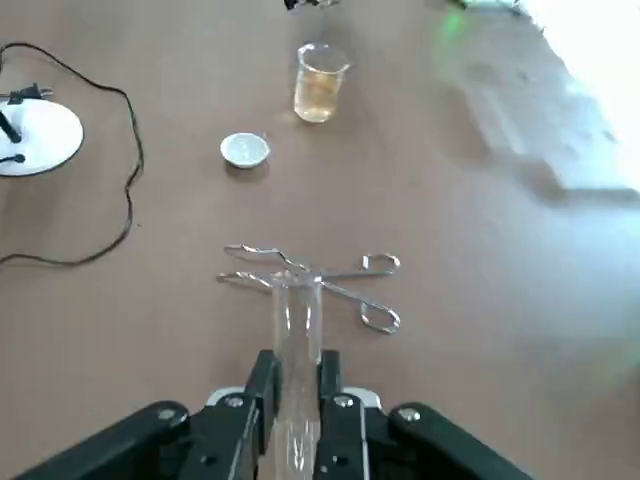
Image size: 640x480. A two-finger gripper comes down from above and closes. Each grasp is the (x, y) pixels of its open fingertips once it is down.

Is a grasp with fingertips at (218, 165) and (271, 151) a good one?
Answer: Yes

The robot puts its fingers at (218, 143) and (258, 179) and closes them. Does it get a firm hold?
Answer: Yes

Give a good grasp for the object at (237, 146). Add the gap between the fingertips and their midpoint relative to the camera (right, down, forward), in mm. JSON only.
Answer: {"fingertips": [[214, 156], [274, 158]], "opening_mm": 88, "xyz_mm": [-114, -131, 577]}

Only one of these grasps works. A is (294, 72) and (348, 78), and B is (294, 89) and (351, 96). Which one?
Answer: A

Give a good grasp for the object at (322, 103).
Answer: [[293, 69], [348, 81]]

